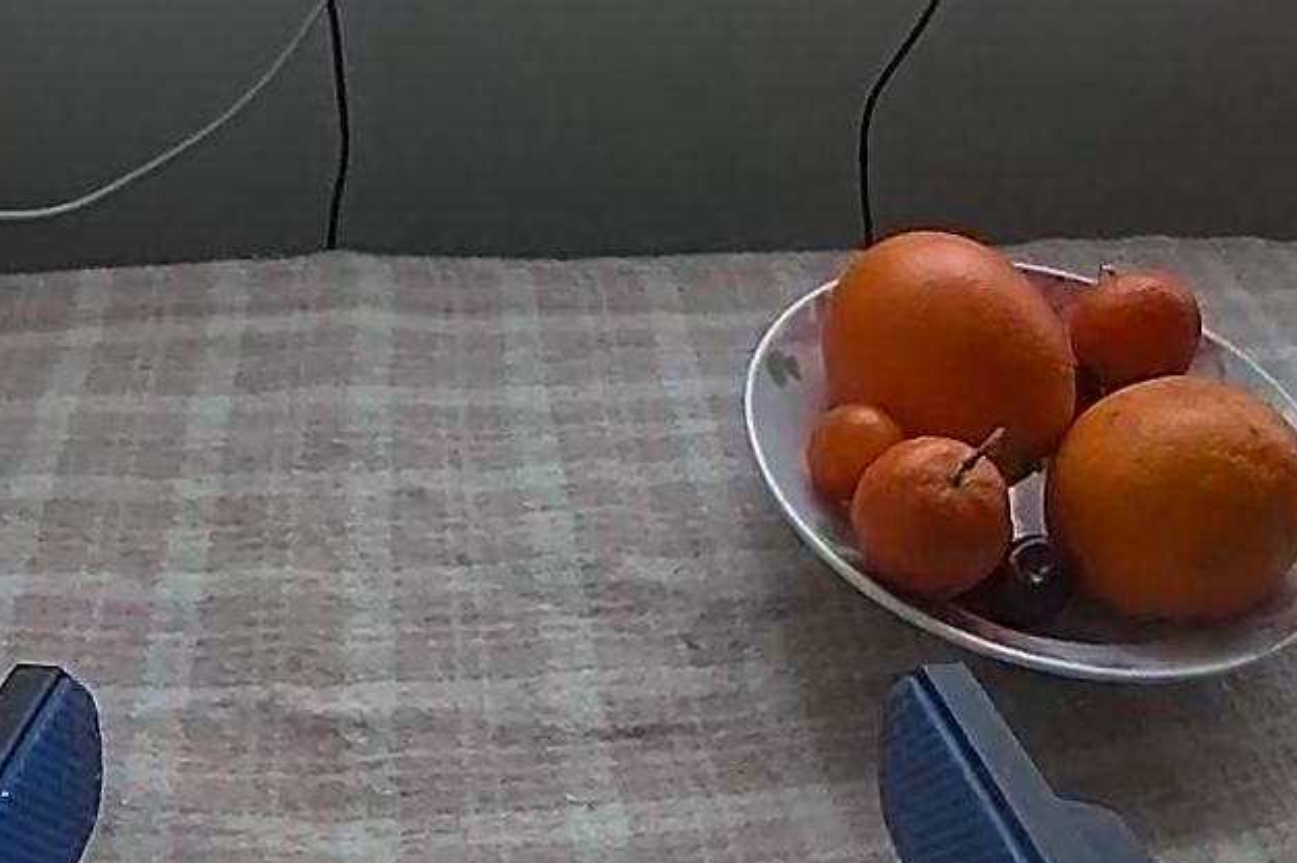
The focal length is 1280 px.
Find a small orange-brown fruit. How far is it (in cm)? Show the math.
Pixel: (934, 507)
Edge pixels: (922, 438), (937, 597)
Span in the image = sqrt((937 - 922)^2 + (597 - 438)^2) = 160 px
True span: about 3.6 cm
Depth = focal length * true span / span in the image = 1280 * 3.6 / 160 = 28.8 cm
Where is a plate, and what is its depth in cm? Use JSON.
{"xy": [785, 384], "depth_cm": 35.0}
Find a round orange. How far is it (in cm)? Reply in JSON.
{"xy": [1177, 488], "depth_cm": 26.6}
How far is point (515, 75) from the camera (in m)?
0.546
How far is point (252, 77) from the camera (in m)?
0.540
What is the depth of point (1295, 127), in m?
0.594
